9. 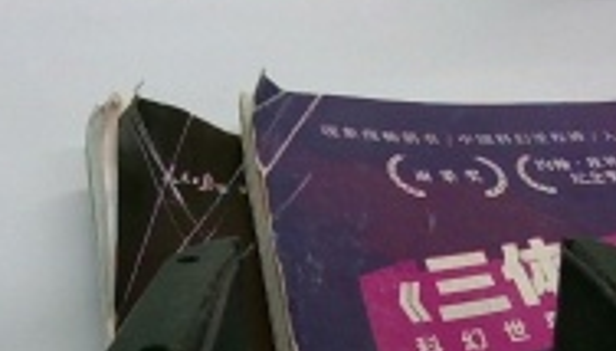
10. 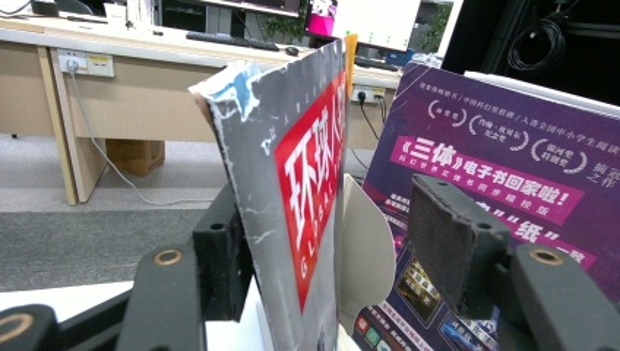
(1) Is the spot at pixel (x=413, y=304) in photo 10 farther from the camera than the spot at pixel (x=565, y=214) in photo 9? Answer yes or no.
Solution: Yes
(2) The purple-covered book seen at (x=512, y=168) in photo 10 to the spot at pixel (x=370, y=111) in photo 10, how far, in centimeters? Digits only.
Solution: 145.9
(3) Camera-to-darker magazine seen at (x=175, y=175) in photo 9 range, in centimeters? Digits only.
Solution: 16.2
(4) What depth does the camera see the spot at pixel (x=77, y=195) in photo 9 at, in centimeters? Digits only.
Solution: 17.7
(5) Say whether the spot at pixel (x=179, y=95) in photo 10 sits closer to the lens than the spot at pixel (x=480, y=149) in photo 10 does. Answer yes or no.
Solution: No
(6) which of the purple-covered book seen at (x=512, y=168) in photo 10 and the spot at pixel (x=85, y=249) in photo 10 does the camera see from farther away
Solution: spot at pixel (x=85, y=249) in photo 10
